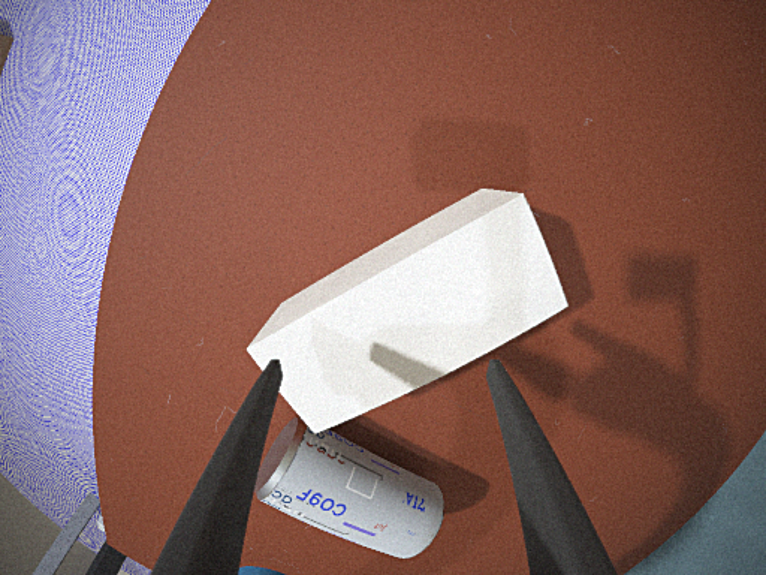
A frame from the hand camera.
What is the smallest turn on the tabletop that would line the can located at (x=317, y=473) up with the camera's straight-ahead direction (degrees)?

53

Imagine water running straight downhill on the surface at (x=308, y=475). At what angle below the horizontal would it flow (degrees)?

45

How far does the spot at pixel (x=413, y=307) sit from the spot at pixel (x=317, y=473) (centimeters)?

11.9

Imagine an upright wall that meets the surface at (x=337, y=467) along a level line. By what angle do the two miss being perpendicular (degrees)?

66

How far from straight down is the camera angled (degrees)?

18

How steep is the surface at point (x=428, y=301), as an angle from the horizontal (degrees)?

0

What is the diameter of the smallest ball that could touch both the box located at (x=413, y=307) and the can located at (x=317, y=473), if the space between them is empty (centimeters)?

2.6

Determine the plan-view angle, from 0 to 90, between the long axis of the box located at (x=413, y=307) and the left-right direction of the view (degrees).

30

